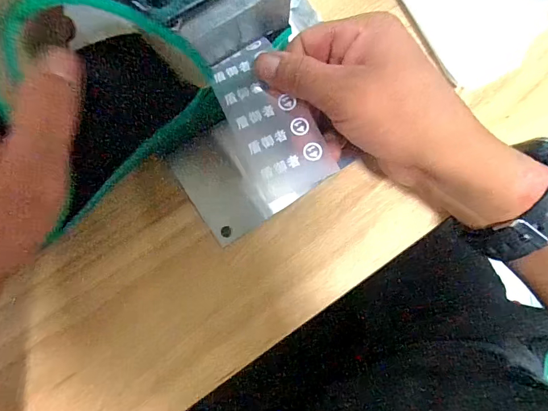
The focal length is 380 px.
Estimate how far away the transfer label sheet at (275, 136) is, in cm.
21.9
